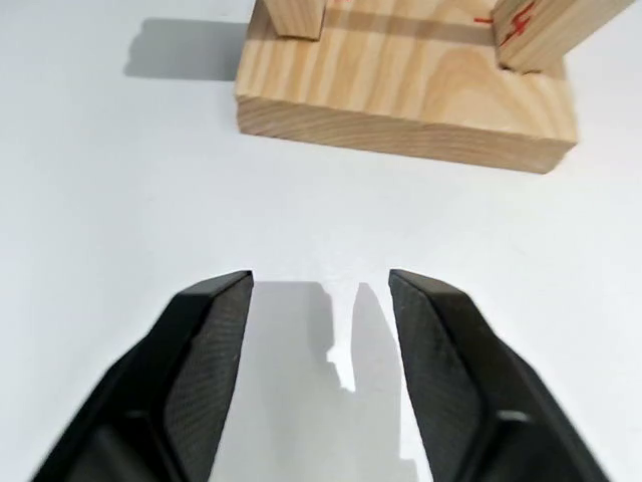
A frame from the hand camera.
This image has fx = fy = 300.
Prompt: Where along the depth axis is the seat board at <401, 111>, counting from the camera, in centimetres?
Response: 13.4

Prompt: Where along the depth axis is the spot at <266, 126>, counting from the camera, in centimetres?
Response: 14.7

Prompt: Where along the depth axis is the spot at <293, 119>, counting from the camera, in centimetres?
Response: 14.2

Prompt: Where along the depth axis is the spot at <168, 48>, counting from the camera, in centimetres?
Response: 16.3

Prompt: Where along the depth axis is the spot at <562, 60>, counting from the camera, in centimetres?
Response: 14.1

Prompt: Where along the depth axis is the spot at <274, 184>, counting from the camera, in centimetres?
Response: 14.5

